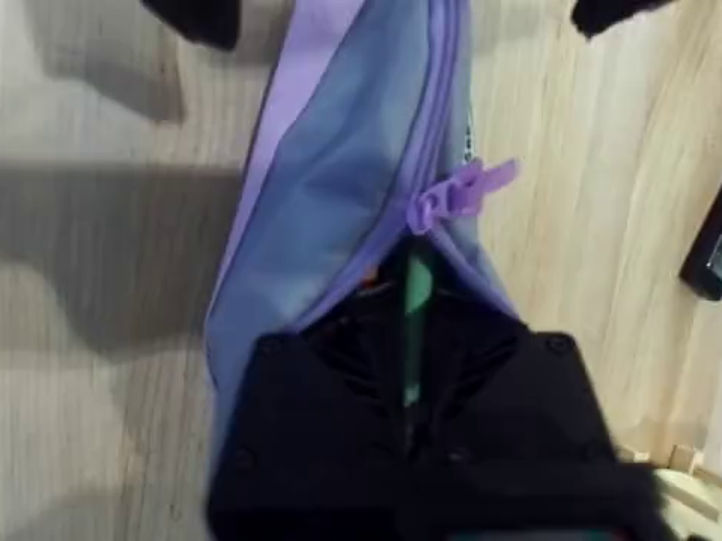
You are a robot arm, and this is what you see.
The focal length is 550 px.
Straight-line distance, the point at (504, 463) to the green pen at pixel (414, 325)? A rough figure will do. Tell me briefly.
Answer:
It's about 6 cm.
How far is the point at (322, 218) to the point at (379, 486)? A rough figure will do. Tell me briefly.
Answer:
roughly 9 cm
Judging by depth only, is the point at (248, 505) nearer to the viewer than the green pen at pixel (414, 325)? Write 1 for yes and 0 for no.
Answer:
1
Which is farther from the spot the photo was taken from, the point at (385, 486) or the point at (256, 197)? Tell me briefly.
Answer:
That would be the point at (256, 197).
The point at (322, 218) closer than 33 cm to the lens? Write 1 for yes and 0 for no.
Answer:
1
The point at (504, 463): more than 6.1 cm from the lens or not? Write 1 for yes and 0 for no.
Answer:
1
Checking: how far is the point at (379, 486) from my camera right now? A rough figure will do. Tell me briefly.
Answer:
I'd say 13 cm.
If I drew a straight line from the point at (385, 486) to the point at (248, 505), how long would it be? A rough figure will do. Tell me briefly.
Answer:
Just about 3 cm.
